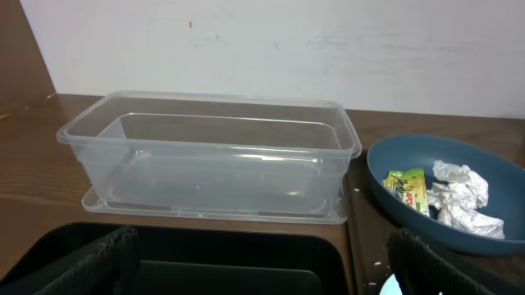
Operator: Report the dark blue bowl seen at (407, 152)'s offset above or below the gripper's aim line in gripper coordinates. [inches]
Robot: down by 4.4 in
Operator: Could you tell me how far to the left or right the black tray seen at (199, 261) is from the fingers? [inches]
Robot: left by 2.5 in
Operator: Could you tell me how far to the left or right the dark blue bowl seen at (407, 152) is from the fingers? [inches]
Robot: right by 8.7 in
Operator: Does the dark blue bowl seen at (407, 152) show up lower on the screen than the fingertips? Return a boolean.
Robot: false
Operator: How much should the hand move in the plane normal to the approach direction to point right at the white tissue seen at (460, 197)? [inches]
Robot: right by 9.0 in and down by 4.5 in
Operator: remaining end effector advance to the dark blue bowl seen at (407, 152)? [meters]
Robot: 0.295 m
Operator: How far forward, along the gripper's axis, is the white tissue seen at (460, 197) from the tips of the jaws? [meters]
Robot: 0.182 m
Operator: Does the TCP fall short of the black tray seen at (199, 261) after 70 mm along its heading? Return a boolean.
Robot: true
